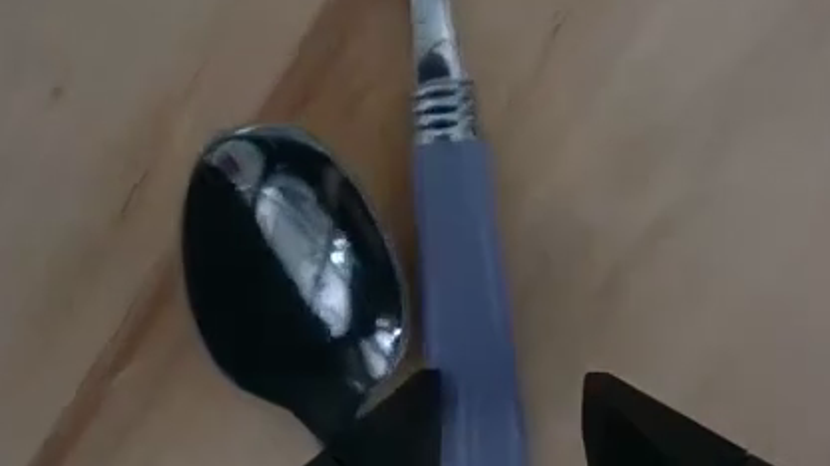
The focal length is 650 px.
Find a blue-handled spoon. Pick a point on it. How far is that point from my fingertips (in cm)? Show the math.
Where the fingertips would meet: pixel (522, 406), depth ~ 11.0 cm
Blue-handled spoon: pixel (462, 387), depth ~ 11.0 cm
Forward = object depth - fingertip depth = 11.0 - 11.0 = 0.0 cm
Right of the fingertips ~ -1.0 cm
Down from the fingertips ~ -0.3 cm
Straight-line distance = sqrt(forward**2 + right**2 + down**2) = sqrt(0.0**2 + (-1.0)**2 + (-0.3)**2) = 1.0 cm
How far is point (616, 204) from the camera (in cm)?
11.8
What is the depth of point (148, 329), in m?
0.11
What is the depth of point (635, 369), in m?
0.12
